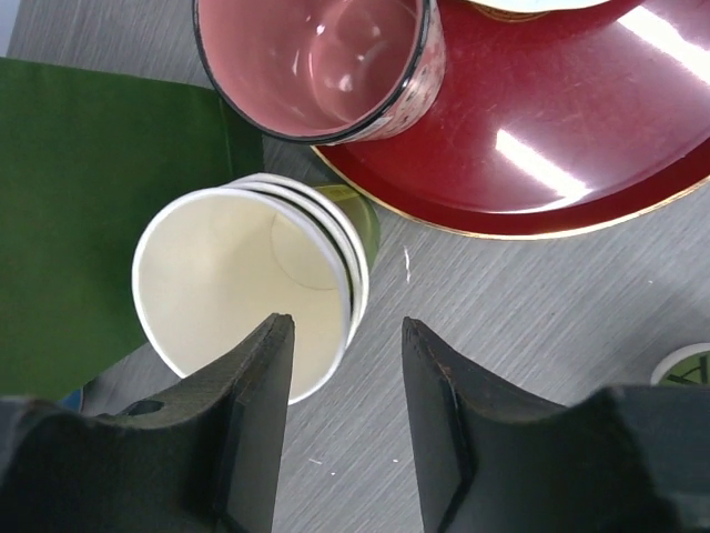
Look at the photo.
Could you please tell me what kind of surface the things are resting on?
A grey, streaked flat surface
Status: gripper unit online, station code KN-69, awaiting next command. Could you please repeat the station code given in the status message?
The station code is KN-69.
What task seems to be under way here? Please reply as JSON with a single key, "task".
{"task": "picking up a cup from a stack of paper cups"}
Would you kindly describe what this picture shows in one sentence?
Two dark gripper fingers are positioned near a stack of white-rimmed cups, with a pink-lined mug, a shiny red plate or tray and a dark green item nearby on a grey surface.
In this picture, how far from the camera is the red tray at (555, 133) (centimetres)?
Approx. 24.4 cm
